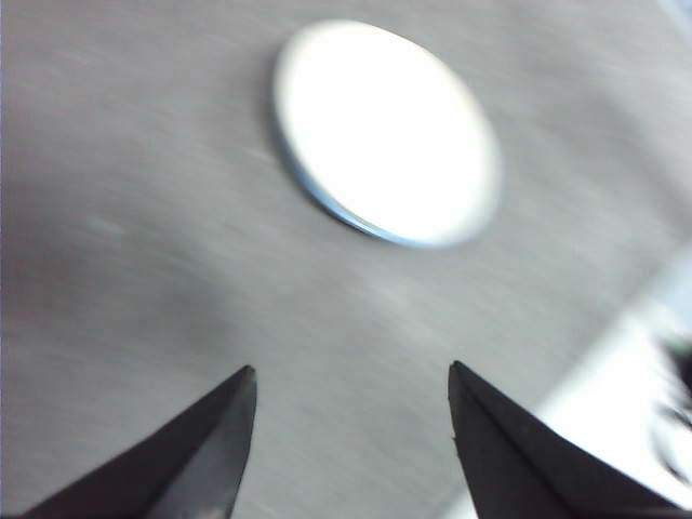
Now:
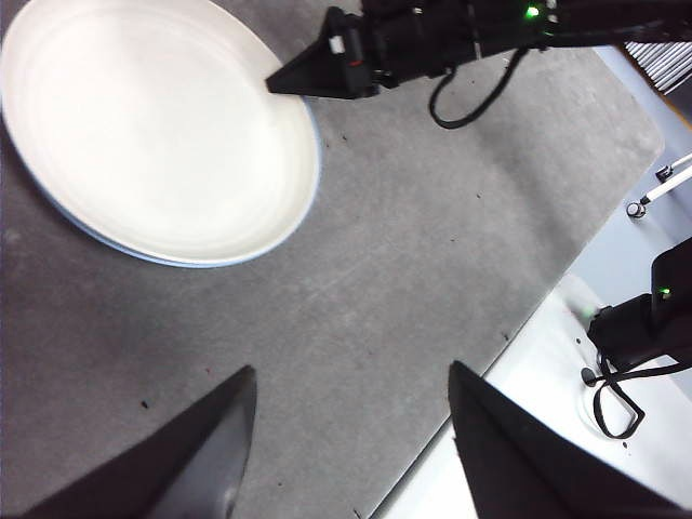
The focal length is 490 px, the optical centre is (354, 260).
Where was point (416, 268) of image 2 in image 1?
[491, 284]
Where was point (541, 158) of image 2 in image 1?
[632, 171]
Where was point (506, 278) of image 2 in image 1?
[586, 300]
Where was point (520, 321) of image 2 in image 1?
[598, 348]
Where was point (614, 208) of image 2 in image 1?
out of view
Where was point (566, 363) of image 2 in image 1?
[643, 397]
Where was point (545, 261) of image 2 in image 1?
[629, 284]
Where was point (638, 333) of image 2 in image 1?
out of view
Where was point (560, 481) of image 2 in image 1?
on the gripper
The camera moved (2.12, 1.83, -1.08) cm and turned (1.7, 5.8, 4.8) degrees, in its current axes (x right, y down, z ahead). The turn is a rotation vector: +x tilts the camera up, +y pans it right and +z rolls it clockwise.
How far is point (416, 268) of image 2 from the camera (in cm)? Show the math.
In image 1: (491, 284)
Lens distortion: small
Without the rotation = (491, 284) rotated by (-1.7, -5.8, -4.8) degrees = (441, 289)
Disparity in x = 441 − 416 = 25 px
Pixels from centre = 441 − 354 = 87 px
Depth = (focal length × move right − pixels from centre × move ahead) ÷ disparity = (490 × 2.12 − 87 × (-1.08)) ÷ 25 = (1038.8 − (-93.96)) ÷ 25 = 1132.76 ÷ 25 = 45.3 cm
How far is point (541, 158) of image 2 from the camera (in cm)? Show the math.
In image 1: (632, 171)
Lens distortion: small
Without the rotation = (632, 171) rotated by (-1.7, -5.8, -4.8) degrees = (561, 170)
Disparity in x = 561 − 541 = 20 px
Pixels from centre = 561 − 354 = 207 px
Depth = (focal length × move right − pixels from centre × move ahead) ÷ disparity = (490 × 2.12 − 207 × (-1.08)) ÷ 20 = (1038.8 − (-223.56)) ÷ 20 = 1262.36 ÷ 20 = 63.1 cm
